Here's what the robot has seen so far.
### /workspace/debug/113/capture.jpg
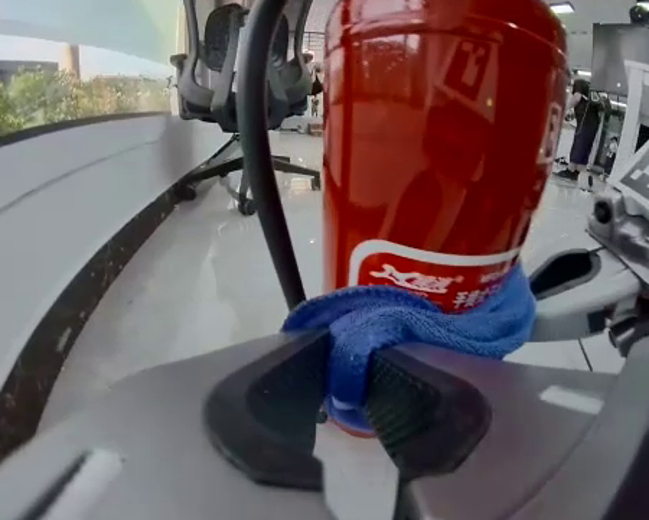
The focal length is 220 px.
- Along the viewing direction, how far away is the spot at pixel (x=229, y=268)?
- Approximately 53.7 cm.
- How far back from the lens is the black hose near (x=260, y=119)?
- Approximately 8.1 cm.
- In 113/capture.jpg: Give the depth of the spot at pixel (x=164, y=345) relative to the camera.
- Approximately 35.8 cm.
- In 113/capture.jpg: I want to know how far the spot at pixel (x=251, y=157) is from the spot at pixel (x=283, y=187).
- Approximately 101.2 cm.
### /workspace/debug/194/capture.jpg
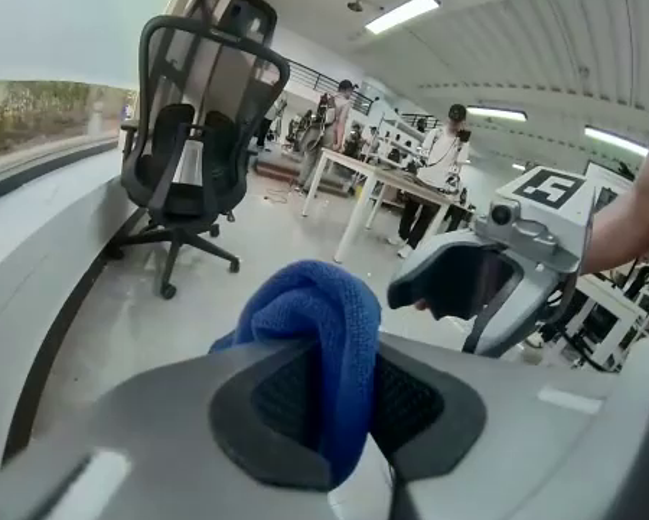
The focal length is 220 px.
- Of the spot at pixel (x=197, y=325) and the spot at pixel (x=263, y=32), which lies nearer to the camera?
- The spot at pixel (x=263, y=32).
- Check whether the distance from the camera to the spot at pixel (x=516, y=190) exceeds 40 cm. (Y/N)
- N.
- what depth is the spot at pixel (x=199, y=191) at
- Approximately 72.0 cm.
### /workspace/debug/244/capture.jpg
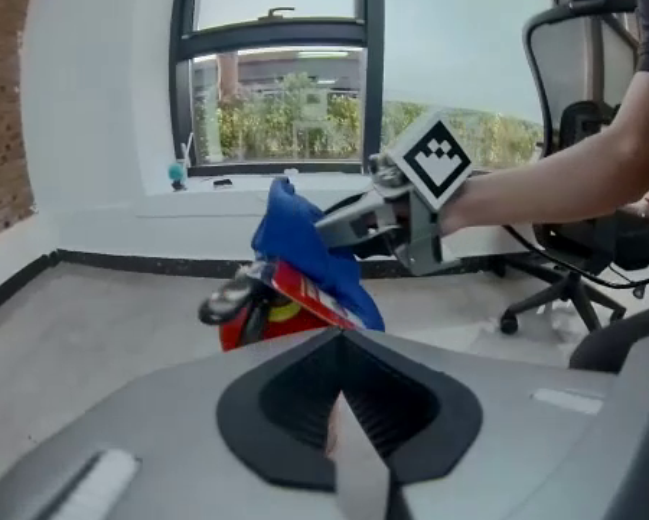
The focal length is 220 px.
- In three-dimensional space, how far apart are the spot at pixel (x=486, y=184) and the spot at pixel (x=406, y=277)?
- Approximately 76.6 cm.
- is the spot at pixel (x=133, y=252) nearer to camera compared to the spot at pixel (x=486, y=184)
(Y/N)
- N.
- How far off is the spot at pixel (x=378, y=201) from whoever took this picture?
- Approximately 20.3 cm.
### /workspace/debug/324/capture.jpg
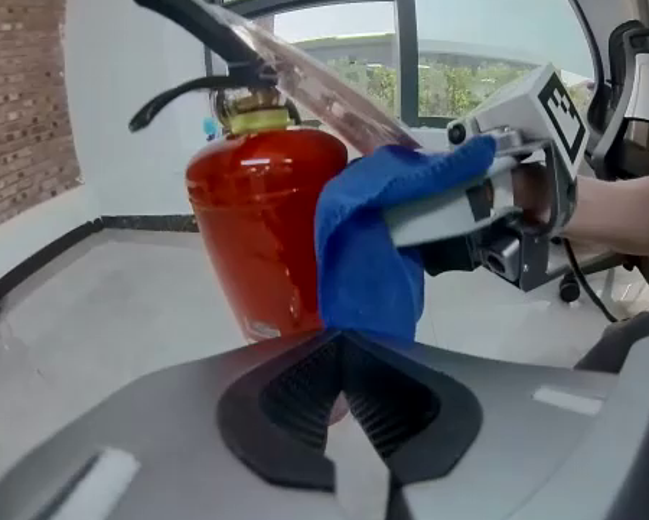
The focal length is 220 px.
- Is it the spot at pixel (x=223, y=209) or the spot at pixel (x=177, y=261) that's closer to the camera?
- The spot at pixel (x=223, y=209).
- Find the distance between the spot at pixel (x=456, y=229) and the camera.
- Approximately 11.2 cm.
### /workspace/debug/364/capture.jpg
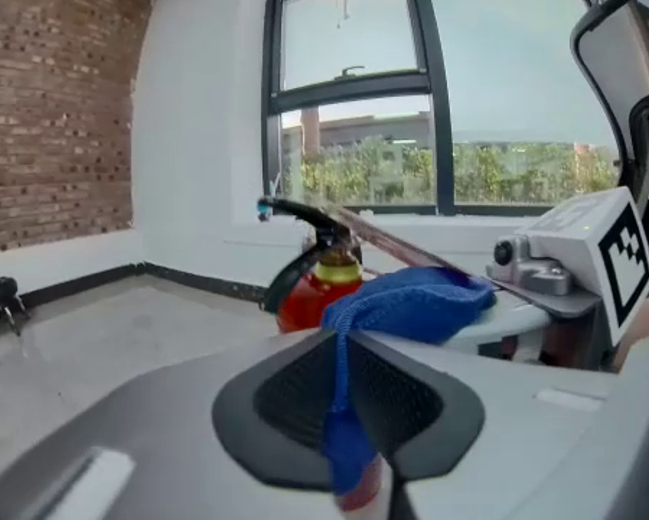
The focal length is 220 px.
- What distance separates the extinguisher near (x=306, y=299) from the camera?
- Approximately 18.8 cm.
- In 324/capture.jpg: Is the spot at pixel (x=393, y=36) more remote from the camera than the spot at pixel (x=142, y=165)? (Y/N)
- N.
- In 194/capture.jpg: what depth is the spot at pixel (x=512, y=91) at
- Approximately 203.6 cm.
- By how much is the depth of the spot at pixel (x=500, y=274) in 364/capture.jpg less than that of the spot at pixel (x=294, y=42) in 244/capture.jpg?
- 53.0 cm.
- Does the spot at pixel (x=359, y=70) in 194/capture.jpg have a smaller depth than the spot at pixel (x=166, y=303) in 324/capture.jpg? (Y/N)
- N.
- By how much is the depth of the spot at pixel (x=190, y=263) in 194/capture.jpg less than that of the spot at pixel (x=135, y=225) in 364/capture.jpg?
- 29.6 cm.
